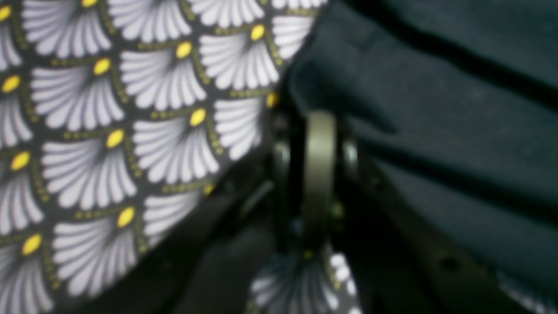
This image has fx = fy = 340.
What distance is the spot at (384, 95) from the camera at, in millimetres? Just the number.
Answer: 123
Range to the spot at (112, 241), in millimetres? Just the number.
Answer: 112
I'm checking: the spot at (183, 56) further than 230 millimetres from the camera?
Answer: Nope
